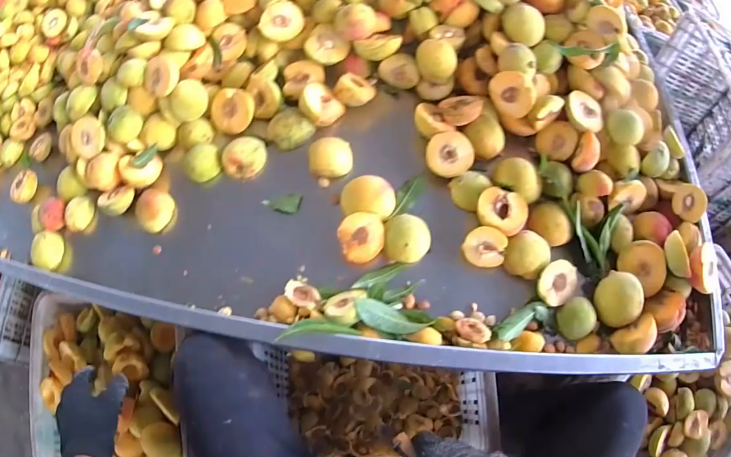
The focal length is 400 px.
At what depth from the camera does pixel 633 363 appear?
0.374 m

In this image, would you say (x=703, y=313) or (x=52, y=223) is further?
(x=52, y=223)

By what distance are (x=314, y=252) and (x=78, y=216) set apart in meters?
0.372

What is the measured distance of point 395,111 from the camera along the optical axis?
616mm

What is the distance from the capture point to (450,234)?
49.3 cm

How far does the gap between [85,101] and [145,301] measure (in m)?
0.369

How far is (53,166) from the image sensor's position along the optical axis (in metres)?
0.586

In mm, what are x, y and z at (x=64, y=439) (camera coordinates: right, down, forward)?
(-319, 223, 293)

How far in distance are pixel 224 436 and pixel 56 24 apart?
3.126ft

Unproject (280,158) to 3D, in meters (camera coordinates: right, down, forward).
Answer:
(-0.119, -0.098, 0.551)

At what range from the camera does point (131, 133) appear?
526mm

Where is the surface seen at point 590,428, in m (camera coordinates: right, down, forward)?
(0.273, 0.239, 0.386)

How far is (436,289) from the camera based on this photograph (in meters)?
0.468

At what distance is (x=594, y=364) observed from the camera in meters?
0.379

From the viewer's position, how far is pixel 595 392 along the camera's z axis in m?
0.396

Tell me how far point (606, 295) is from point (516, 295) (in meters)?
0.118

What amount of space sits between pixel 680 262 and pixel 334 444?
63.8 cm

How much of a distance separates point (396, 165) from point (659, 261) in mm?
415

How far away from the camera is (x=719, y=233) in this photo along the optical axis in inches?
31.20
